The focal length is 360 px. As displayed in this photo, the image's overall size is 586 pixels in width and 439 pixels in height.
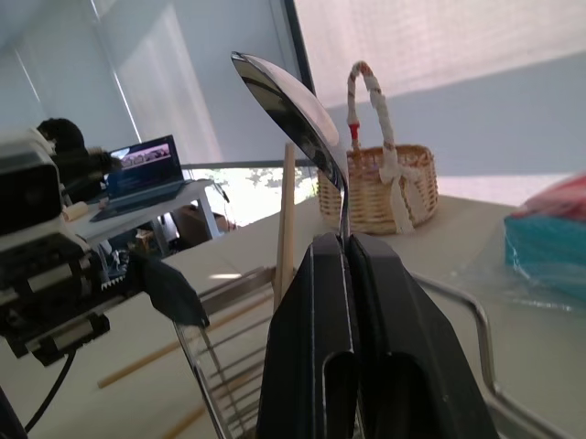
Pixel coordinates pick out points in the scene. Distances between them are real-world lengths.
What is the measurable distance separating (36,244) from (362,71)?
0.562 meters

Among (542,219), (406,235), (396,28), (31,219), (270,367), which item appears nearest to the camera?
(270,367)

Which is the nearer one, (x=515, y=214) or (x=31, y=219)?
(x=31, y=219)

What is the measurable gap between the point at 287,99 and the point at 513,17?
28.93 inches

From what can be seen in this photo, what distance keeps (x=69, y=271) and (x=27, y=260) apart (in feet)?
0.062

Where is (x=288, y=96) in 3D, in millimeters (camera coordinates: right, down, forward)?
(0, -34, 100)

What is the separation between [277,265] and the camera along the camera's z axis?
0.246 metres

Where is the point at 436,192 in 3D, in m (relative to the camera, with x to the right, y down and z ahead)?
(0.253, -0.047, 0.619)

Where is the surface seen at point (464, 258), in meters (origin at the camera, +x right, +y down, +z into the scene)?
(0.215, 0.047, 0.440)

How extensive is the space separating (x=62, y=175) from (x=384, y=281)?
19.2cm

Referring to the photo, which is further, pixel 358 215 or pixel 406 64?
pixel 406 64

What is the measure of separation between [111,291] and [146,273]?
0.020 m

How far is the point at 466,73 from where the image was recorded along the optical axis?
731 millimetres

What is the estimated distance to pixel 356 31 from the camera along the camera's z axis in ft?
2.994

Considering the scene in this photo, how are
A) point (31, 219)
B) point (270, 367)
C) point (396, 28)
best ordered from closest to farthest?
1. point (270, 367)
2. point (31, 219)
3. point (396, 28)

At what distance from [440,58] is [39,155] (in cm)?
80.1

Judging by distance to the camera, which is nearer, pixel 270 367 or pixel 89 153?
pixel 270 367

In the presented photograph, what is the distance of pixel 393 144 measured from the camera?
0.554 metres

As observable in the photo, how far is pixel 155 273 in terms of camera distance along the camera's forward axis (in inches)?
7.73

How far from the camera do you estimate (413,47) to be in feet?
2.636

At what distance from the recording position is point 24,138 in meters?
0.184

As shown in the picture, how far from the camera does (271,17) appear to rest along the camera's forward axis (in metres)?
1.103

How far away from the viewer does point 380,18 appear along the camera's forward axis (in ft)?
2.778
